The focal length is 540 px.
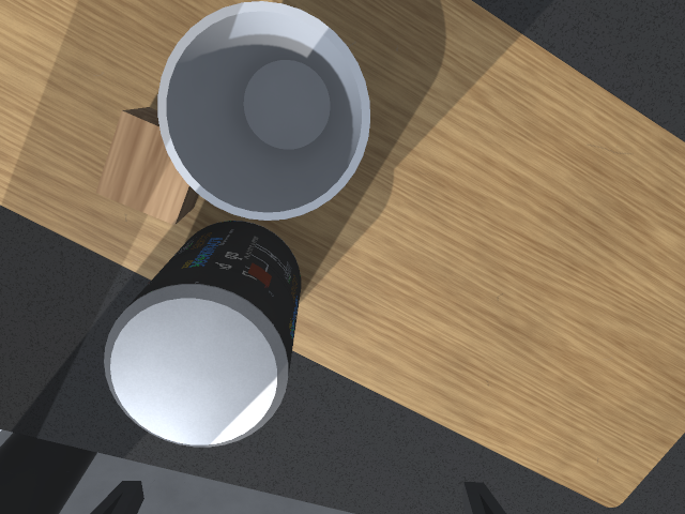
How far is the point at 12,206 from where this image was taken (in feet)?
1.00

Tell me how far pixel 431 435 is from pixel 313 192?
0.22m

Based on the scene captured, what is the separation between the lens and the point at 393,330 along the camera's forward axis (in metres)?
0.33

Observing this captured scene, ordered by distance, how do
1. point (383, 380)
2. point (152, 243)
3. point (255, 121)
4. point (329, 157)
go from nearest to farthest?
point (329, 157) < point (255, 121) < point (152, 243) < point (383, 380)

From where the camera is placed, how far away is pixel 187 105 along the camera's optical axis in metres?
0.21

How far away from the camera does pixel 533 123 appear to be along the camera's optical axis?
29.6cm

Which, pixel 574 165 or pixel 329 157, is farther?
pixel 574 165

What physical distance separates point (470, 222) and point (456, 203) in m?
0.01

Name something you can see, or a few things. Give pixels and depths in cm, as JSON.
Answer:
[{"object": "block", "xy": [145, 169], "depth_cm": 26.0}, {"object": "can", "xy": [209, 337], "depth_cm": 21.0}, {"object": "cup", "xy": [263, 110], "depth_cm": 28.7}]

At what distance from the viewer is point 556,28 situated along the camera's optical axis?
0.28m

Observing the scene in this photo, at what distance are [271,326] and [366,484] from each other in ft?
0.67

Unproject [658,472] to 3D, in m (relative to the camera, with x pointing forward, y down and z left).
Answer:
(0.370, 0.147, -0.216)

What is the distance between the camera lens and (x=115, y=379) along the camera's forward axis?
0.21 m

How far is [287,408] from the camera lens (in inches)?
13.69

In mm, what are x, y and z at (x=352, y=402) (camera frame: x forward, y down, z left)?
(347, 93, -7)

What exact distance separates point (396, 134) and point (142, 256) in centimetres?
16.1

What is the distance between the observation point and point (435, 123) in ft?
0.97

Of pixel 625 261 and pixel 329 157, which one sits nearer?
pixel 329 157
